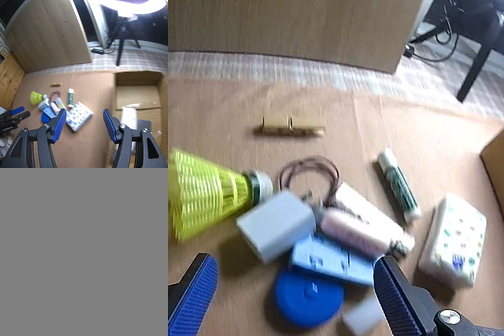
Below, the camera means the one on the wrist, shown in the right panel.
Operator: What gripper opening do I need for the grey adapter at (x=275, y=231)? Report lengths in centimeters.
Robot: 5.0
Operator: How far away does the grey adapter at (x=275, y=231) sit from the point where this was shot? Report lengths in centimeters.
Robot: 18.9
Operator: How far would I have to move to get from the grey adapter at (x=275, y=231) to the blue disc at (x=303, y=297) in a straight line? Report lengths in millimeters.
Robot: 51
